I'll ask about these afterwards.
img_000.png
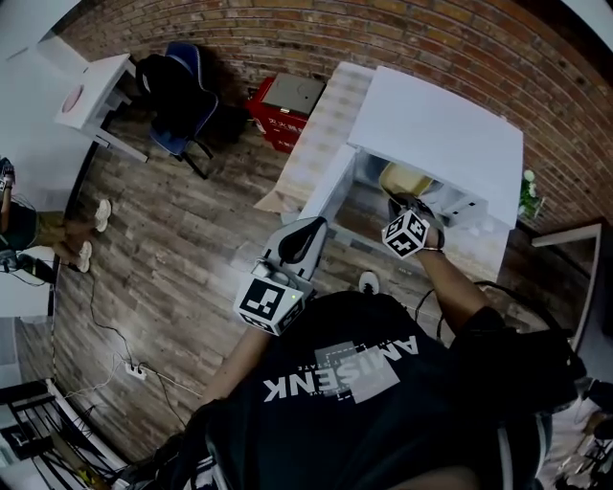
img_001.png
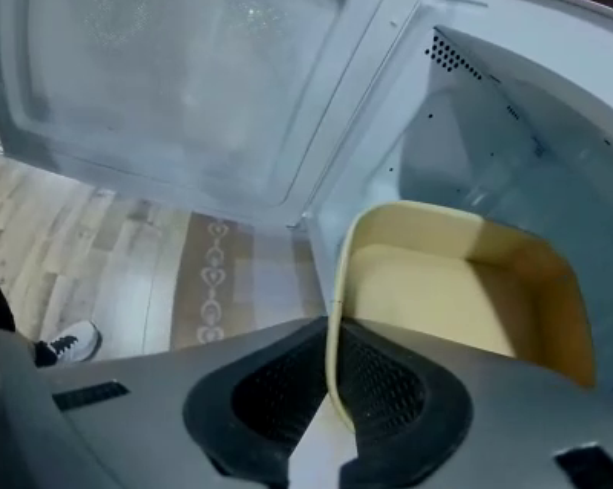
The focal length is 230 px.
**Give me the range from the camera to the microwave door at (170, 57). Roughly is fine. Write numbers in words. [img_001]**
four inches

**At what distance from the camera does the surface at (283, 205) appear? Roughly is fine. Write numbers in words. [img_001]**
nine inches

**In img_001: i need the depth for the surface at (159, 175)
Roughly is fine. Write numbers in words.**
seven inches

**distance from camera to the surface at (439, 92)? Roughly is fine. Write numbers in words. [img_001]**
five inches

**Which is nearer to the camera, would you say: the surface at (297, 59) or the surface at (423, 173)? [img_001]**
the surface at (297, 59)

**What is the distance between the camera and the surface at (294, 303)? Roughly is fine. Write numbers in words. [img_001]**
nine inches

